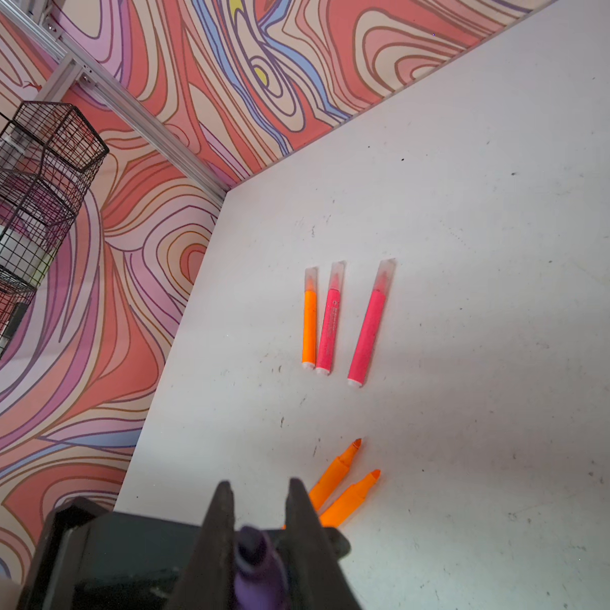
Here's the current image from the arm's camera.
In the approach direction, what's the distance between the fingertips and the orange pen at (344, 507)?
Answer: 13.2 cm
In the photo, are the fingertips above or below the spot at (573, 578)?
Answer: Above
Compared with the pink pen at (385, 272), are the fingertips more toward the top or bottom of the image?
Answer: Bottom
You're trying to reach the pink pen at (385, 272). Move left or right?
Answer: Right
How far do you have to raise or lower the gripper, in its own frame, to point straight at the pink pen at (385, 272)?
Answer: Down: 5.3 cm
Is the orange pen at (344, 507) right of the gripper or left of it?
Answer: Right
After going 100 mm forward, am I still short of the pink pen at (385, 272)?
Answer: Yes
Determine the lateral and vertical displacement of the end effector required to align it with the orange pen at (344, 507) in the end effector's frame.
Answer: Right: 7.4 cm, down: 19.3 cm
